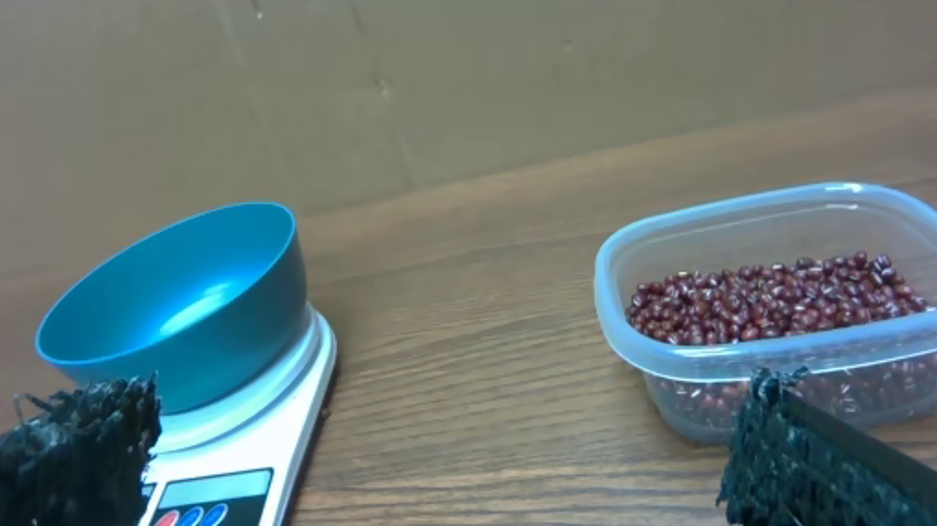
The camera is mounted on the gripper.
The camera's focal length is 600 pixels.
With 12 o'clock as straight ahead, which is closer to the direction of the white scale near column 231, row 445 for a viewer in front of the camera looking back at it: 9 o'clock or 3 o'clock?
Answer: 3 o'clock
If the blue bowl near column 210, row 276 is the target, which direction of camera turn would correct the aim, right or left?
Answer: left
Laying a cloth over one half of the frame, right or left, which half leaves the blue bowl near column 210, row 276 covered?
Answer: left
